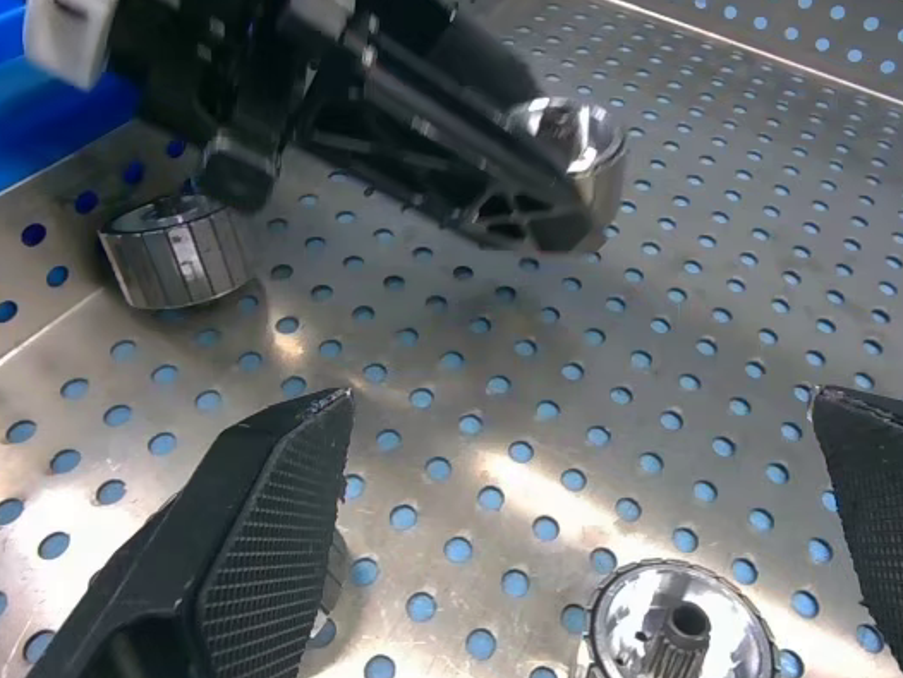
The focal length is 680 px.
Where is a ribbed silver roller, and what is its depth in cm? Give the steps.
Location: (179, 251)
Endpoints: (117, 276), (243, 226)
Apparent span = √((243 - 117)² + (276 - 226)²) = 136 px
Real span ≈ 3.6 cm
Depth = focal length × real span / apparent span = 680 × 3.6 / 136 = 18.0 cm
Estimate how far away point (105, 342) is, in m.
0.196
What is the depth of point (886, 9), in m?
0.317
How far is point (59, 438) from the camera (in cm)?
17.6
